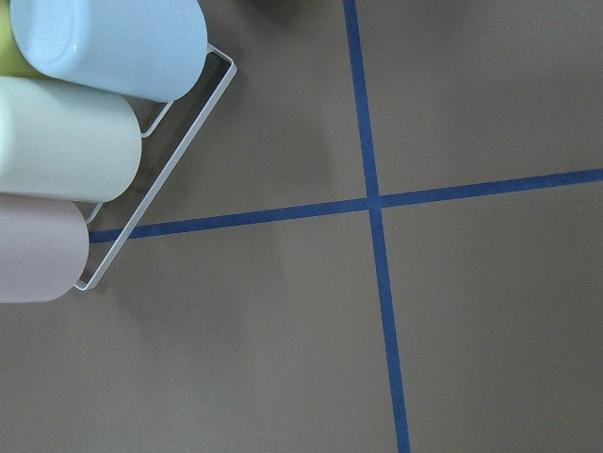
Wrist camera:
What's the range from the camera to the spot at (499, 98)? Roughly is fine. 35cm
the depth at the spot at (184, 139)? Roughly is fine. 36cm
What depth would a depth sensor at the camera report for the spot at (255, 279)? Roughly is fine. 36cm
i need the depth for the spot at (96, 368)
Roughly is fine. 38cm
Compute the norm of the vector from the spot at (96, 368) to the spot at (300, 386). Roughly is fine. 18cm
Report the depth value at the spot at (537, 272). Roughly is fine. 35cm
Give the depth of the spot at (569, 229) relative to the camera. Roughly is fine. 35cm
